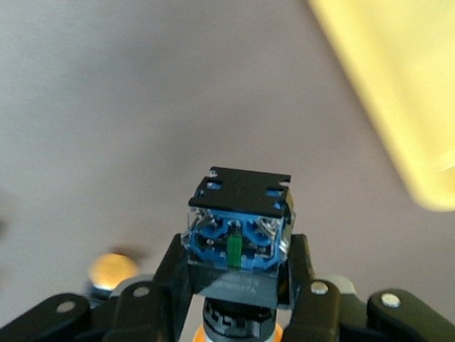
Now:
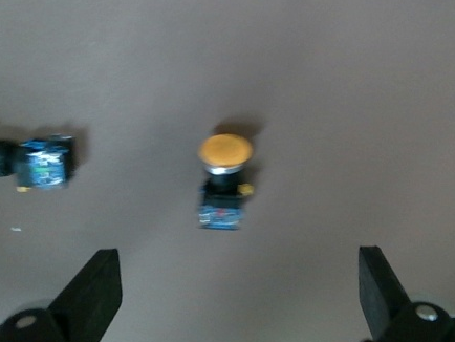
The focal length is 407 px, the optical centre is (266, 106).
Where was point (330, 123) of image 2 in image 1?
hidden
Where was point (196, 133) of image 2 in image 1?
[96, 248]
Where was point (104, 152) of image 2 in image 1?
[16, 241]
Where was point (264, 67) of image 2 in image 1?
[161, 224]
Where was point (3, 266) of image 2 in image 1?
out of view
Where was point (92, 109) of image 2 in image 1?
[16, 213]
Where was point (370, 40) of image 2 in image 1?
hidden
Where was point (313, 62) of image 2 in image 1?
hidden
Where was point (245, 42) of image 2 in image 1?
[151, 206]
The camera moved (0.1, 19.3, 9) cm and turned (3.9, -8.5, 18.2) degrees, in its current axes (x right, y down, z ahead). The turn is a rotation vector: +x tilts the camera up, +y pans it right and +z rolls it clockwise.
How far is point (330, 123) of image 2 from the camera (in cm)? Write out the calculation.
Same point in image 1: hidden, so can't triangulate
Estimated depth ≈ 33.6 cm
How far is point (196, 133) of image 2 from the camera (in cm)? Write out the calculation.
Same point in image 1: (96, 248)
Lens distortion: small
Without the rotation = (96, 248) rotated by (-3.9, 8.5, -18.2) degrees = (214, 310)
Shift in y = 310 - 133 = 177 px
Pixels from centre = 310 - 106 = 204 px
Depth = (focal length · move down - pixels from centre · move ahead) / shift = (407 · 19.3 - 204 · 9) / 177 = (7855.1 - 1836) / 177 = 6019.1 / 177 = 34.0 cm
